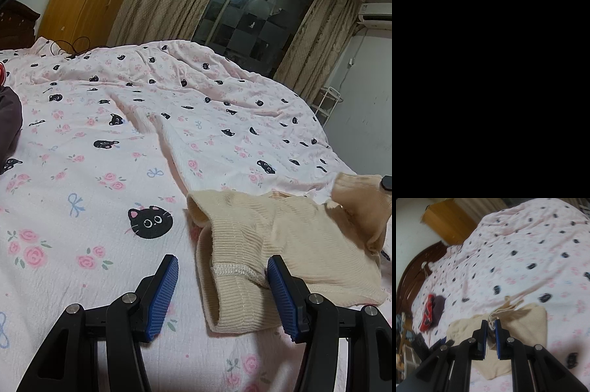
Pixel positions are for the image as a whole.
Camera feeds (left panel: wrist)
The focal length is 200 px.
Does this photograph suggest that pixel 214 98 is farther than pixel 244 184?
Yes

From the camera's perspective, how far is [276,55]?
158.1 centimetres

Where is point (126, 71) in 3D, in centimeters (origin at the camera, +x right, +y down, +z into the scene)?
(-25.6, -43.6, 57.9)

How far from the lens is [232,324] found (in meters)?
0.084

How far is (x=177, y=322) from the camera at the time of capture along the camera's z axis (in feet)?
0.286

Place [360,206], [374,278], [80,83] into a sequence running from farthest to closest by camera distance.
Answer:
[80,83] → [360,206] → [374,278]

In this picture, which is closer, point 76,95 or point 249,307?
point 249,307

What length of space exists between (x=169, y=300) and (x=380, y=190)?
0.856 ft

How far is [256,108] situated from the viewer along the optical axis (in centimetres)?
67.6

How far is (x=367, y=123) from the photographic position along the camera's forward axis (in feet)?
3.788

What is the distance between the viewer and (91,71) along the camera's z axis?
51.0 centimetres

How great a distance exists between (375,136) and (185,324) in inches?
71.93

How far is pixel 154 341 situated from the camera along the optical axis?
0.248 ft

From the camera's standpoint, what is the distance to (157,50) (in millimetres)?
667

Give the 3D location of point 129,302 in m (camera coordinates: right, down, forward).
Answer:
(-0.029, 0.043, 0.072)

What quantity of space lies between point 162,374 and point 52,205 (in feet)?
0.408

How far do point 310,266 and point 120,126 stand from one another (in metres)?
0.305

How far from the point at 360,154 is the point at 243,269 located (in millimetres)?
1774

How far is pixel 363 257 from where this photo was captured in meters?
0.175

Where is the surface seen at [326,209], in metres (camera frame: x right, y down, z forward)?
(0.184, 0.017, 0.240)

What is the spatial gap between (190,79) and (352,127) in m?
1.577

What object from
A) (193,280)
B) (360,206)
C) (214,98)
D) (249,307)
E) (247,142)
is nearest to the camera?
(249,307)

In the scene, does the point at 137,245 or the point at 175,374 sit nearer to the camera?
the point at 175,374
